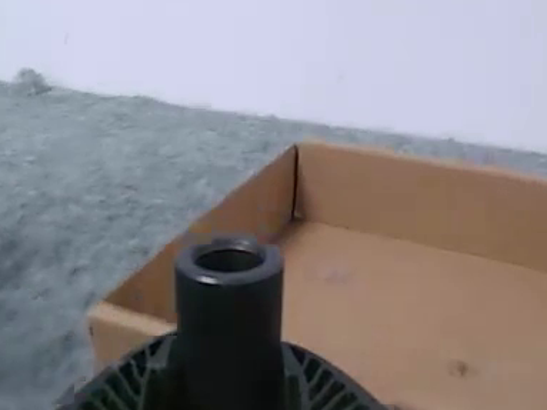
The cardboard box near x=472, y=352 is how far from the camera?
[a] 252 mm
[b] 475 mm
a
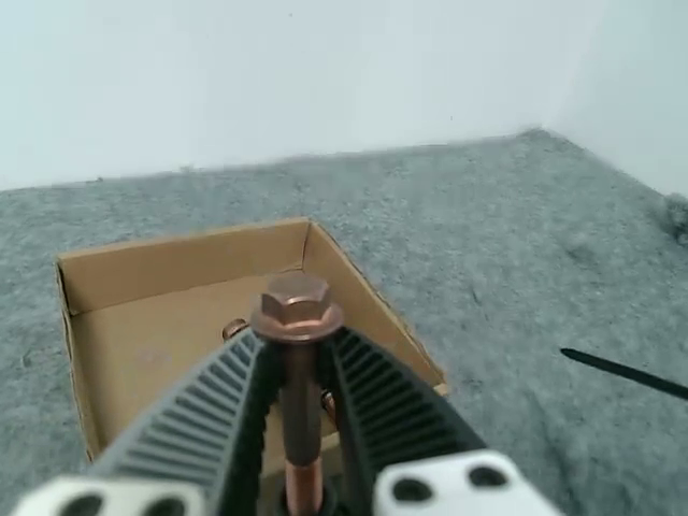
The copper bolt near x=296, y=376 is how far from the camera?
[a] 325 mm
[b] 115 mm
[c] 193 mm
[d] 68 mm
b
